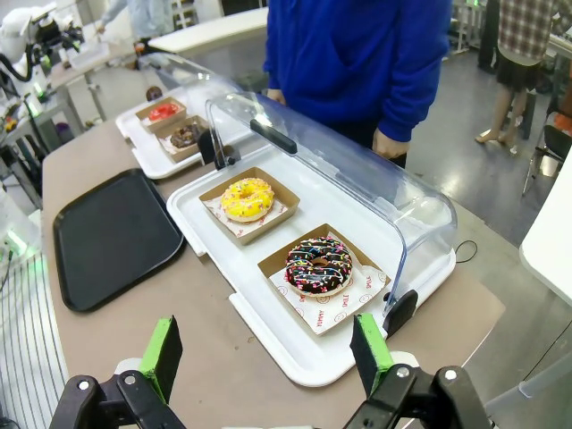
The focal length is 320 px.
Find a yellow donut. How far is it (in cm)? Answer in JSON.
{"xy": [247, 200], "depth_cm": 55.2}
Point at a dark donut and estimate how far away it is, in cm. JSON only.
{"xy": [307, 276], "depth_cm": 43.0}
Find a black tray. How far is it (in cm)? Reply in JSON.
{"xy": [116, 234], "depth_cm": 58.1}
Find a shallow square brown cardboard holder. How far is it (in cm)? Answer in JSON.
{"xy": [284, 196], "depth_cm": 56.3}
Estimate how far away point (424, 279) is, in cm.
40.1
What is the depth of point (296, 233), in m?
0.53
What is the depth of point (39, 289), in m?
0.64
